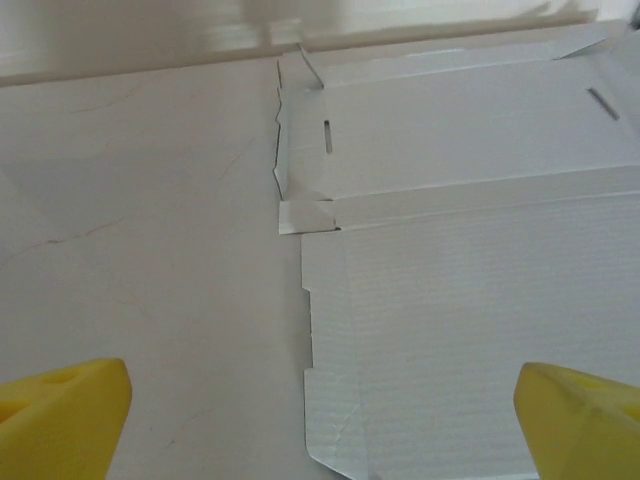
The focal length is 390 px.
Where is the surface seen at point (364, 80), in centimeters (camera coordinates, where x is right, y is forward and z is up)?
(4.0, 33.6, 13.7)

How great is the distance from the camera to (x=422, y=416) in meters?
0.158

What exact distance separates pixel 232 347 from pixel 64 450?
117 millimetres

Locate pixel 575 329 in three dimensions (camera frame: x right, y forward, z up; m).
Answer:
(0.115, 0.174, -0.040)

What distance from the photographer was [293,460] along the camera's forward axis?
0.154 meters

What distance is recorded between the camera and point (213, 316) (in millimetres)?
201

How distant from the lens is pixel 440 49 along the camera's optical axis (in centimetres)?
36.1

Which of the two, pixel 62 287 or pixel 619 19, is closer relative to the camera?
pixel 62 287

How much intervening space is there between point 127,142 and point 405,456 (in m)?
0.300

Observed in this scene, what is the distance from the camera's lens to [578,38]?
13.36 inches

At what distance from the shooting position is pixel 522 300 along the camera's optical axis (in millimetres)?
186

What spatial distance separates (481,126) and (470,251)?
0.379 feet

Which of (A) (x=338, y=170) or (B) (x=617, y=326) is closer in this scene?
(B) (x=617, y=326)

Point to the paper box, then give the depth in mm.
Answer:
[470, 300], 190 mm

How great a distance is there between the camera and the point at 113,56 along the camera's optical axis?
438 mm

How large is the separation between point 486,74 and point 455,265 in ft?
0.659

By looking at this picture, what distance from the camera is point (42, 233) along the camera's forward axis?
258 millimetres
